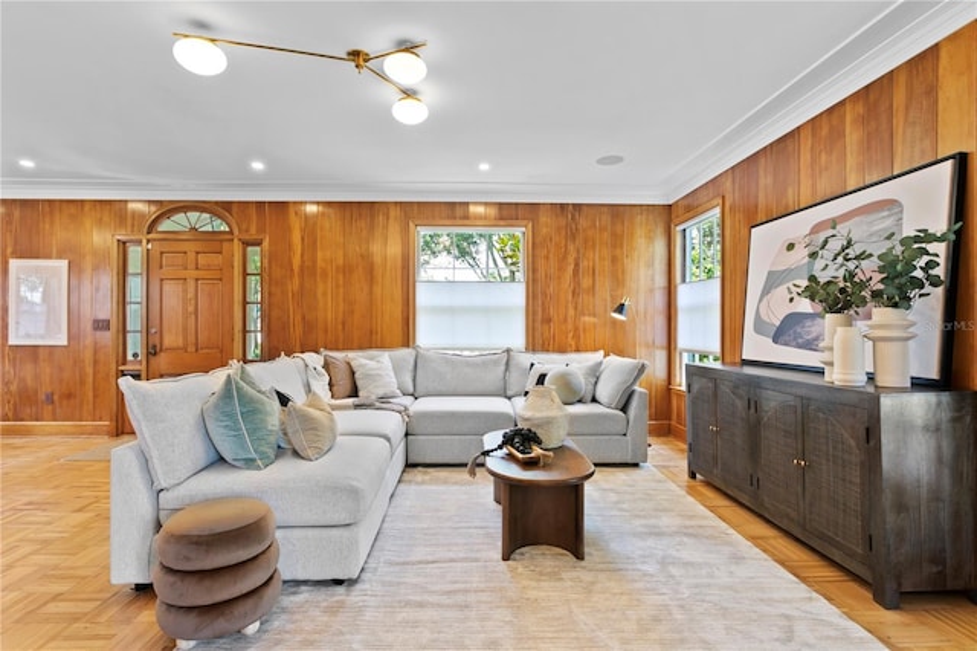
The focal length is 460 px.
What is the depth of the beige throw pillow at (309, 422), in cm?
230.9
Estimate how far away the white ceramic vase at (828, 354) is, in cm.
234.2
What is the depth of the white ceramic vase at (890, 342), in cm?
203.1
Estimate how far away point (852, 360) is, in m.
2.158
